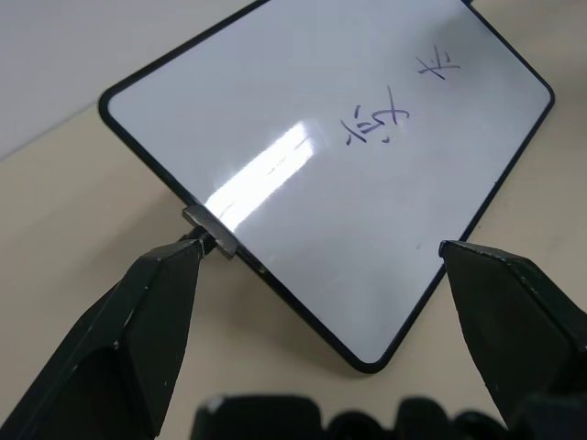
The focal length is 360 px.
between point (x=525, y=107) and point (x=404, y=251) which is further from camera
Point (x=525, y=107).
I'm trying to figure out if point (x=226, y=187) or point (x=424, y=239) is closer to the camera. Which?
Point (x=226, y=187).
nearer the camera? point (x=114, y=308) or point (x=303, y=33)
Point (x=114, y=308).
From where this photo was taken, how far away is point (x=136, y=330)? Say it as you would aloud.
Six centimetres.
